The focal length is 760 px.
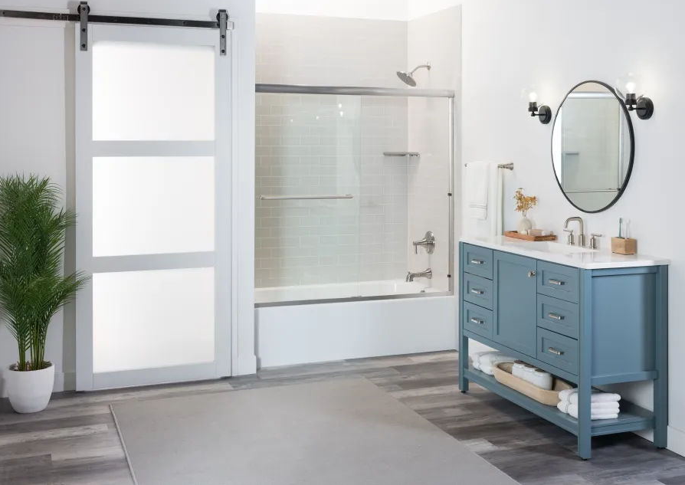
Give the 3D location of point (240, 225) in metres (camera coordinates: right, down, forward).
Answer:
(-0.61, -0.10, 4.56)

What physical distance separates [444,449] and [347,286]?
71.1 inches

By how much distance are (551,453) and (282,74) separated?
348cm

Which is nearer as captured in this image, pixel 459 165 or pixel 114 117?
pixel 114 117

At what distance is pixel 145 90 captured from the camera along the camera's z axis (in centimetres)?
437

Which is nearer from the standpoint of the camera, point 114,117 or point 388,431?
point 388,431

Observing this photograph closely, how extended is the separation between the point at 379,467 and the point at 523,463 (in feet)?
2.02

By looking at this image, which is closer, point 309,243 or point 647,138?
point 647,138

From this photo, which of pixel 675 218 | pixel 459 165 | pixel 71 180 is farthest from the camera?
pixel 459 165

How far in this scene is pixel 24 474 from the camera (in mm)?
3080

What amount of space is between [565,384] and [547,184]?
116 cm

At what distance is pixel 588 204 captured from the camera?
151 inches

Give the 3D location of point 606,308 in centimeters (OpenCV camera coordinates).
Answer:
(113, 28, 325)

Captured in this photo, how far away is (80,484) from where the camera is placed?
2994 millimetres

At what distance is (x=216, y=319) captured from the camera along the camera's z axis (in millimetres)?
4548

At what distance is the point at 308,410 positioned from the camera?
3.88 metres

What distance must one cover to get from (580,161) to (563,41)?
65cm

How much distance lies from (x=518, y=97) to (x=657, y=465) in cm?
218

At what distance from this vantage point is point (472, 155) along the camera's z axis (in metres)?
4.96

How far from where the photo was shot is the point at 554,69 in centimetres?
407

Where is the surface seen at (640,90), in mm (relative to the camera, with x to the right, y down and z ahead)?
(1346, -688, 3434)

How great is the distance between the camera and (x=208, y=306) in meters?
4.55

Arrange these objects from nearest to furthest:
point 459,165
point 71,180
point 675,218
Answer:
point 675,218, point 71,180, point 459,165
